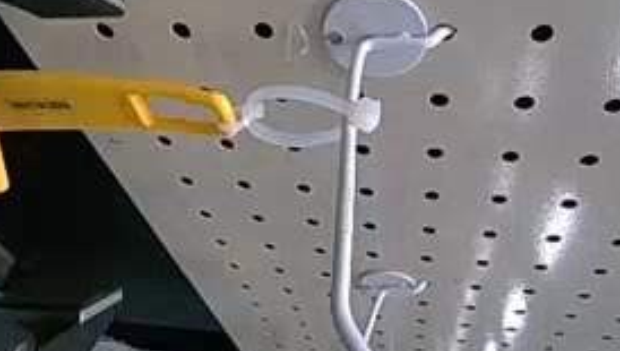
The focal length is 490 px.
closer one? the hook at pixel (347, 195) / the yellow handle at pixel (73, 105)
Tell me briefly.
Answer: That would be the hook.
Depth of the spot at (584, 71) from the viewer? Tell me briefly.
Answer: Close to 14.8 cm.
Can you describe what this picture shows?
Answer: A yellow piece with a slot in its end is attached by a translucent plastic loop to a bent metal rod in front of a pale perforated panel.
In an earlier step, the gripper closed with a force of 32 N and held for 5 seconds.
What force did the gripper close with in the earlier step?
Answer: The gripper closed with a force of 32 N.
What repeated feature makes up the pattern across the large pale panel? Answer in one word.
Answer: Holes
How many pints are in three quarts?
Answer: Six pints
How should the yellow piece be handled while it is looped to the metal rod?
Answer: Move it gently, without yanking the loop.
